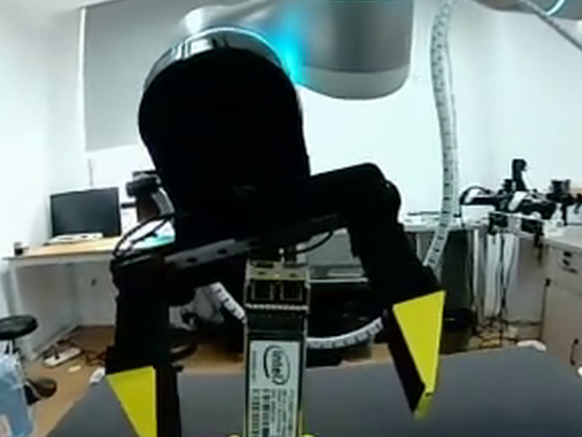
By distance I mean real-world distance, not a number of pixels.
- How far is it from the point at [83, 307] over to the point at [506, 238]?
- Measured point to point, the point at [83, 307] and the point at [506, 238] are 3.05 m apart.
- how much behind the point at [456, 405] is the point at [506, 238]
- The camera's distance to the point at [506, 238] is greater than its distance to the point at [456, 405] by 1.80 m.
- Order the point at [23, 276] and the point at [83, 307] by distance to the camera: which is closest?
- In this photo, of the point at [23, 276] and the point at [83, 307], the one closer to the camera is the point at [23, 276].
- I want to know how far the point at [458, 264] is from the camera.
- The point at [458, 264] has a depth from the camera of 2.66 m.
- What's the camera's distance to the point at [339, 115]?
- The distance between the lens and the point at [339, 115] is 2.87 m.
